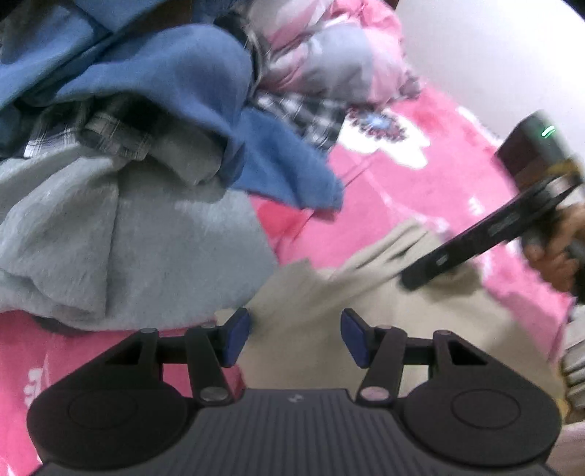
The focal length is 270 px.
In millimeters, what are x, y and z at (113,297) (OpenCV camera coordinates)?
(-139, 38, 176)

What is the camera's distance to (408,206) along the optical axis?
0.34 meters

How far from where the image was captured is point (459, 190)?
401 millimetres

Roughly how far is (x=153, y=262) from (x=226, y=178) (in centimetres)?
11.6

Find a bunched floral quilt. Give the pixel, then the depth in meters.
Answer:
(329, 66), 0.364 meters

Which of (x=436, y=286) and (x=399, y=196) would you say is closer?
(x=436, y=286)

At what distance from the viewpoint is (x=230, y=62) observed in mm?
199

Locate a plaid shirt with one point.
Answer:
[109,134]

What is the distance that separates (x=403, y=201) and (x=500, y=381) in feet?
1.05

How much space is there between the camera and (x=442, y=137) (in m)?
0.51

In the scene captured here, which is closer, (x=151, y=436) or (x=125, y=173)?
(x=151, y=436)

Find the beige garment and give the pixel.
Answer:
(314,293)

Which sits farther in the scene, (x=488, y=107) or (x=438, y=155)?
(x=488, y=107)

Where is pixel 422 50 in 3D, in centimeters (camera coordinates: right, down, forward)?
(74.6, -113.3, 111.4)

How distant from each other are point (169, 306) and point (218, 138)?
0.503 ft

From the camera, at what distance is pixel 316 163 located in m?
0.30

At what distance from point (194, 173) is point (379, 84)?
36.9 centimetres

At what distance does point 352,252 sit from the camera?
276mm

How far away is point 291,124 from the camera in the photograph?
35.3 cm

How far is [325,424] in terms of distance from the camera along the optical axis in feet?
0.17
